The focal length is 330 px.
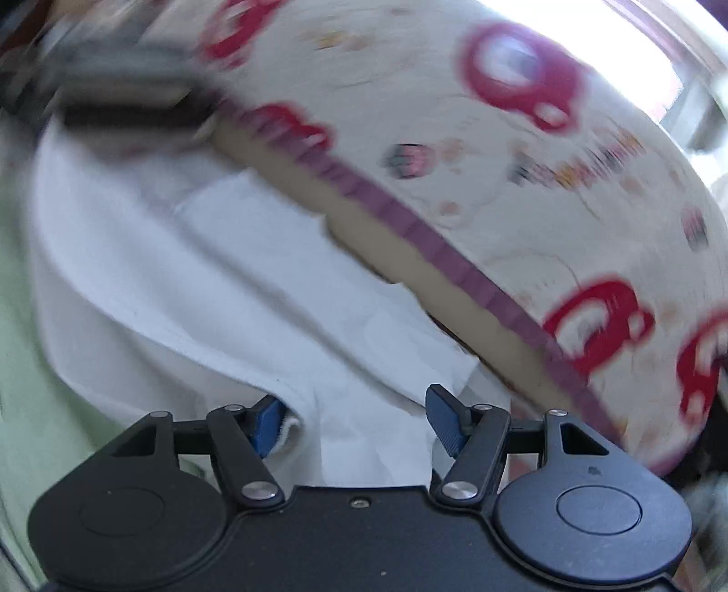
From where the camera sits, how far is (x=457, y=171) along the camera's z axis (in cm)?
50.4

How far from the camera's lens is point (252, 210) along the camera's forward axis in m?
0.506

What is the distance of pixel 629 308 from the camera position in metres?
0.452

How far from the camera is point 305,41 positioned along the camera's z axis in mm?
486

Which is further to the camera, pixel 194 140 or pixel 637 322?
pixel 194 140

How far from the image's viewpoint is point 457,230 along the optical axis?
0.538 metres

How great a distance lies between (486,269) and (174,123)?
61.7 centimetres

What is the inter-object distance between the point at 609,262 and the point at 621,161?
0.177m

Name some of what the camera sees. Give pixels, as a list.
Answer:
- shirt [204, 273]

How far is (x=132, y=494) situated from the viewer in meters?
0.048

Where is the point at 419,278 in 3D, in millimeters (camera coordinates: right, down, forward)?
(109, -70, 595)

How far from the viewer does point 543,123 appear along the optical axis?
42.5 cm

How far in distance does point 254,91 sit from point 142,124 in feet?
0.802

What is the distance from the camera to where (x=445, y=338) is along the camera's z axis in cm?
54.7

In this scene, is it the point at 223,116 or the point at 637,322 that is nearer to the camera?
the point at 637,322

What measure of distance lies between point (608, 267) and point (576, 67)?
35.3 cm

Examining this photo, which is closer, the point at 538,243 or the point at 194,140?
the point at 538,243

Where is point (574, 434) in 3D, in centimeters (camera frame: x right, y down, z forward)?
(5.9, 3.2, 7.5)
